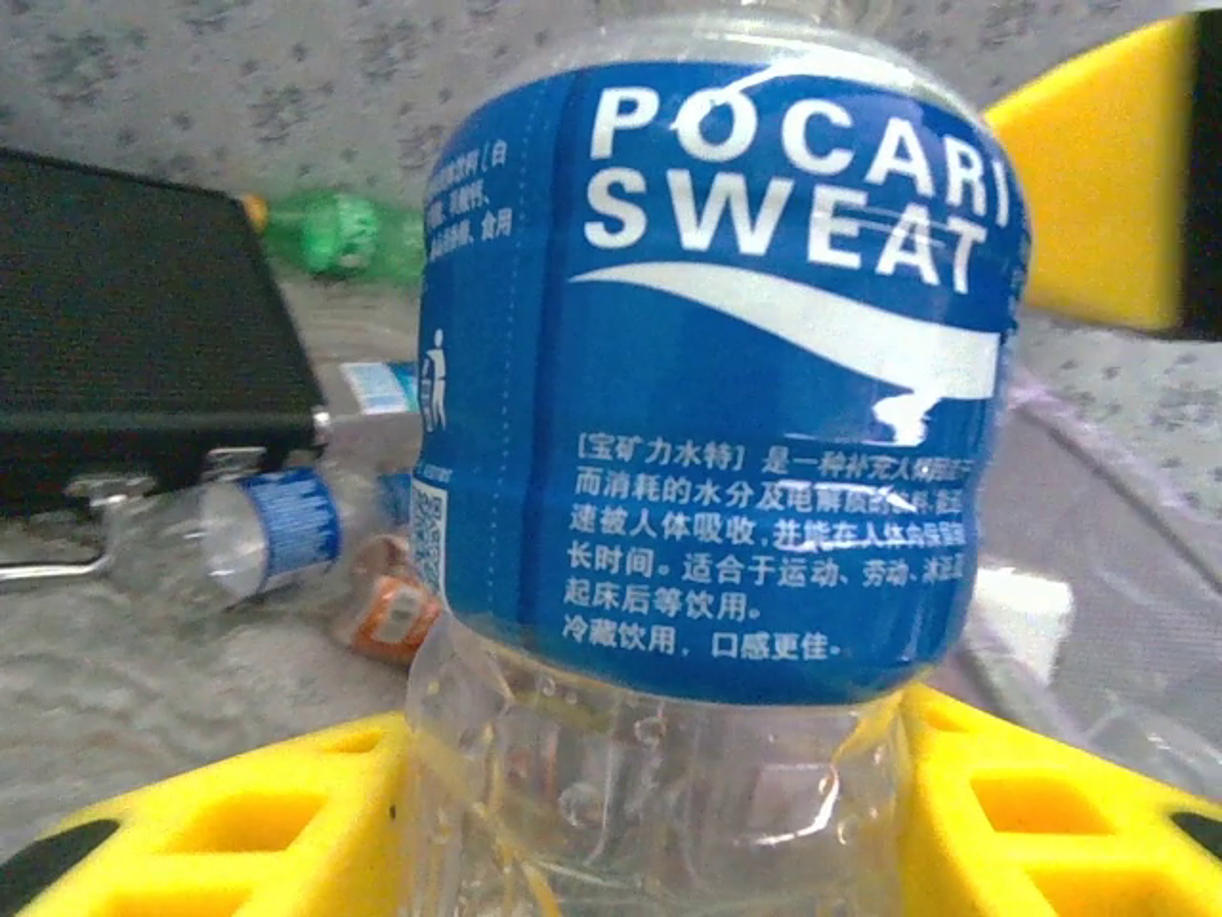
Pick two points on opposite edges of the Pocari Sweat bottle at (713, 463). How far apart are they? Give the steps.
Physical span ≈ 5.0 cm
Edge pixels: (423, 449), (978, 477)
Span in the image = sqrt((978 - 423)^2 + (477 - 449)^2) = 556 px
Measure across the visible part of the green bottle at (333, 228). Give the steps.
Physical span ≈ 6.1 cm
Edge pixels: (326, 275), (339, 192)
Span in the image = sqrt((339 - 326)^2 + (275 - 192)^2) = 84 px
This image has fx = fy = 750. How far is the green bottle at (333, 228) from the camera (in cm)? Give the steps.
Depth = focal length * physical span / span in the image = 750 * 6.1 / 84 = 54.5 cm
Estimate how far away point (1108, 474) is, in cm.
34.8
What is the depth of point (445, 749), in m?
0.067
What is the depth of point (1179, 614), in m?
0.334
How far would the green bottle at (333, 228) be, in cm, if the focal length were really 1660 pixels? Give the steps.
Depth = focal length * physical span / span in the image = 1660 * 6.1 / 84 = 120.5 cm
